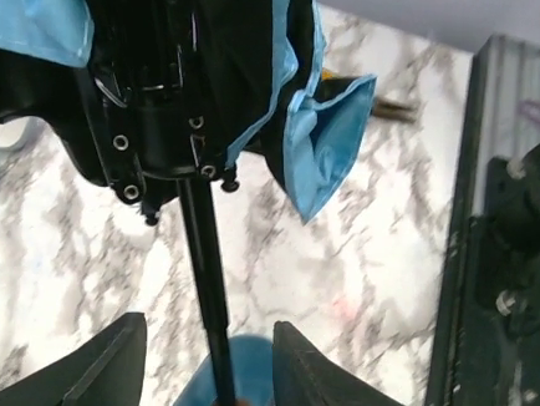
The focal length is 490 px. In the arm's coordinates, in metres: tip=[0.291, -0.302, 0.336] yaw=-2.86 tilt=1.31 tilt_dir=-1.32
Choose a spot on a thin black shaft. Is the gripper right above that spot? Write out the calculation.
Thin black shaft: at (204, 267)
Spot straight below the gripper: (205, 333)
Gap right in the picture ≈ -0.003 m
Gap up in the picture ≈ 0.005 m
Picture right, in the arm's axes = (cos(yaw), sin(yaw)) = (cos(-2.86), sin(-2.86)) = (-0.961, -0.278)
Picture up, in the arm's axes = (-sin(yaw), cos(yaw)) = (0.278, -0.961)
Move = gap right × picture right + gap up × picture up = -0.003 × (-0.961, -0.278) + 0.005 × (0.278, -0.961) = (0.004, -0.004) m
Goal = tip + move = (0.291, -0.302) + (0.004, -0.004) = (0.295, -0.306) m
Distance to move = √(0.004² + (-0.004)²) = 0.006 m
Lined up (within 0.02 m)? 0.006 < 0.02, so yes
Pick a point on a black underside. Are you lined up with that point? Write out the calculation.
Black underside: at (161, 80)
Spot straight below the gripper: (205, 333)
Gap right in the picture ≈ -0.012 m
Gap up in the picture ≈ 0.016 m
Picture right, in the arm's axes = (cos(yaw), sin(yaw)) = (cos(-2.86), sin(-2.86)) = (-0.961, -0.278)
Picture up, in the arm's axes = (-sin(yaw), cos(yaw)) = (0.278, -0.961)
Move = gap right × picture right + gap up × picture up = -0.012 × (-0.961, -0.278) + 0.016 × (0.278, -0.961) = (0.016, -0.012) m
Goal = tip + move = (0.291, -0.302) + (0.016, -0.012) = (0.307, -0.314) m
Distance to move = √(0.016² + (-0.012)²) = 0.02000 m
Lined up (within 0.02 m)? 0.02000 ≥ 0.02, so no
